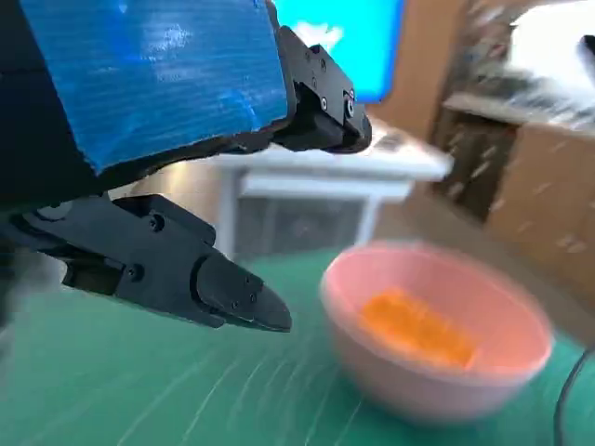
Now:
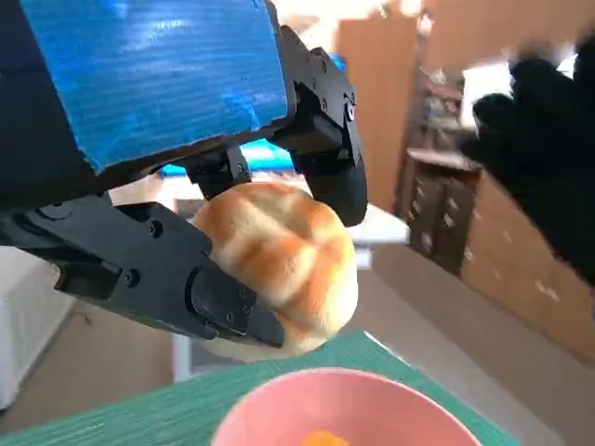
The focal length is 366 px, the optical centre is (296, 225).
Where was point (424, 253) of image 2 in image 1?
[450, 203]
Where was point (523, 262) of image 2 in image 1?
[551, 216]
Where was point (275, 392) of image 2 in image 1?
[361, 258]
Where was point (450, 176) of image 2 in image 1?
[488, 126]
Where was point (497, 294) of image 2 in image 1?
[520, 245]
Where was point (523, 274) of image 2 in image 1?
[550, 228]
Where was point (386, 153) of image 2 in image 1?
[422, 99]
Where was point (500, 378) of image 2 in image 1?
hidden
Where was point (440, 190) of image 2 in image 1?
[474, 139]
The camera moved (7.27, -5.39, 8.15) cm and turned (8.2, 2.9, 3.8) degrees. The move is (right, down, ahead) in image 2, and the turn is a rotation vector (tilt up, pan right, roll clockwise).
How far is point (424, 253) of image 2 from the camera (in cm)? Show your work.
Match in image 1: (450, 203)
Lens distortion: small
Corrected for the turn = (450, 203) rotated by (-8.2, -2.9, -3.8) degrees = (429, 246)
Parallax in y = 246 - 253 = -7 px, too small to triangulate
Depth ~ 294.2 cm
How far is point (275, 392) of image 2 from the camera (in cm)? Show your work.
Match in image 1: (361, 258)
Lens distortion: small
Corrected for the turn = (361, 258) rotated by (-8.2, -2.9, -3.8) degrees = (347, 307)
Parallax in y = 307 - 392 = -85 px
Pixels from centre = 307 - 225 = 82 px
Depth = (focal length * move down - pixels from centre * move ahead) / parallax = (366 * (-5.39) - 82 * 8.15) / (-85) = (-1972.74 - 668.3) / (-85) = -2641.04 / (-85) = 31.1 cm
